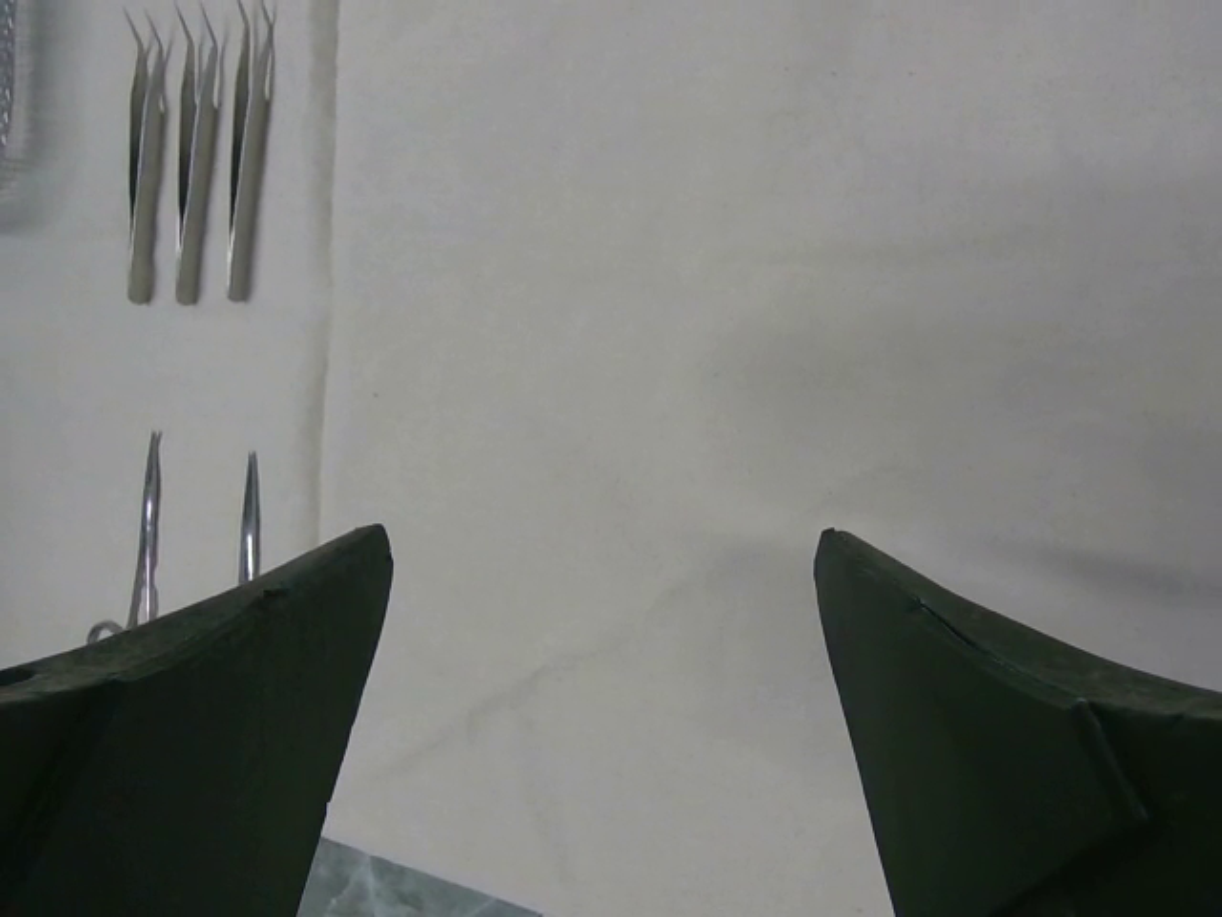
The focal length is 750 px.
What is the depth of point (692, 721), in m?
0.267
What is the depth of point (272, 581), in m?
0.109
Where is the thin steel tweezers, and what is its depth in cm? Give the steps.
Location: (201, 85)
Edges: (196, 301), (198, 41)
Span in pixels = √((198 - 196)² + (301 - 41)²) = 260 px
Real span ≈ 10.7 cm
Distance from the camera = focal length × real span / span in pixels = 750 × 10.7 / 260 = 30.9 cm
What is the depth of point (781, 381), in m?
0.246
